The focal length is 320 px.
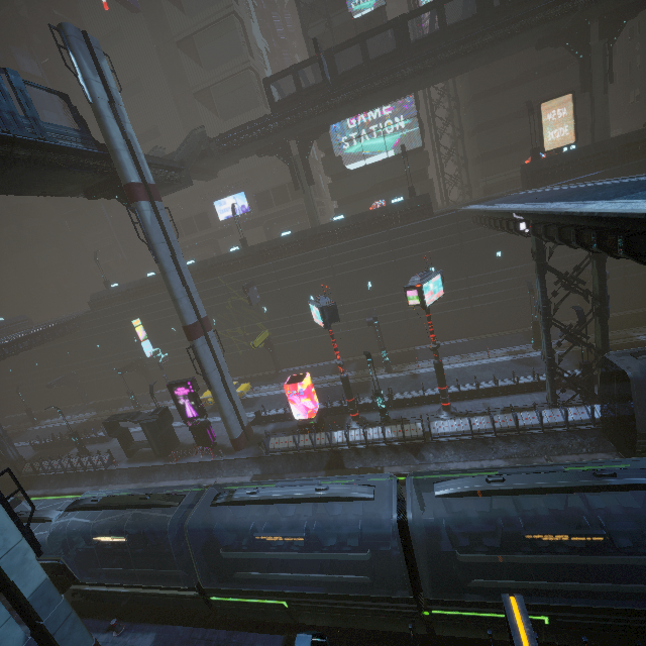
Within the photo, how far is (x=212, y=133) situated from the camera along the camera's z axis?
148ft

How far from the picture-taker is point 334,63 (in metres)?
27.0

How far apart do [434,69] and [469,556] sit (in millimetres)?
32548

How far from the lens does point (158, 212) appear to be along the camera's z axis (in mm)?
20312

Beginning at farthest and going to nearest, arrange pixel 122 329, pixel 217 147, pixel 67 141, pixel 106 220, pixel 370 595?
pixel 106 220
pixel 122 329
pixel 217 147
pixel 67 141
pixel 370 595

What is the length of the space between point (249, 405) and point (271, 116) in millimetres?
26796

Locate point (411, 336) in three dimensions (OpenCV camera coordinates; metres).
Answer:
(9.06, 1.40, 33.12)

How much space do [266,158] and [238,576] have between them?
151ft

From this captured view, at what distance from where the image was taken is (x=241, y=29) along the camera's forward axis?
42.2 m

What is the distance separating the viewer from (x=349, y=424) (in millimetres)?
21484

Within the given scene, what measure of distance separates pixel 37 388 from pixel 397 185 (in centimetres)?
5776

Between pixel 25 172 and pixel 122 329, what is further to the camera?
pixel 122 329

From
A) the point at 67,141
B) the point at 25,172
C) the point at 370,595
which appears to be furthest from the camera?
the point at 67,141

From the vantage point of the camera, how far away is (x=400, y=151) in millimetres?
36656

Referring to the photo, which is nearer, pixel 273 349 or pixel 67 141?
pixel 67 141

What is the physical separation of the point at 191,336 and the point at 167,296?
739 inches

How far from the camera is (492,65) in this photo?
32.7 meters

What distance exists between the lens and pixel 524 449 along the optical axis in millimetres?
17844

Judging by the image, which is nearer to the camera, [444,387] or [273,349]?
[444,387]

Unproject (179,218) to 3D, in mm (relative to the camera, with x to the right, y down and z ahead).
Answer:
(-22307, -16202, 50094)

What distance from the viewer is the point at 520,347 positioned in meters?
27.0

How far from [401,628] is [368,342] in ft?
80.9

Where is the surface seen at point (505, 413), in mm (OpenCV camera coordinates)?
(10691, 5301, 18953)
